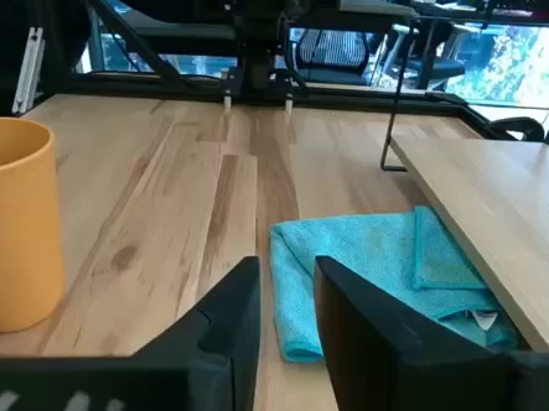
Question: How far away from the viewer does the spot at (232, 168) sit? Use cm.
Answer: The depth is 49.7 cm.

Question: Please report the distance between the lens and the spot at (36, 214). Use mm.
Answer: Looks like 220 mm.

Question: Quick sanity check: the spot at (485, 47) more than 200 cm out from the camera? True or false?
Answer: true

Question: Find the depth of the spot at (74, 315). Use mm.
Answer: The depth is 272 mm.

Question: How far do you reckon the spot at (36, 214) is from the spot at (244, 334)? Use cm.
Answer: Around 20.1 cm.

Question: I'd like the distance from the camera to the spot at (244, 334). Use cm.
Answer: I'd estimate 6.7 cm.

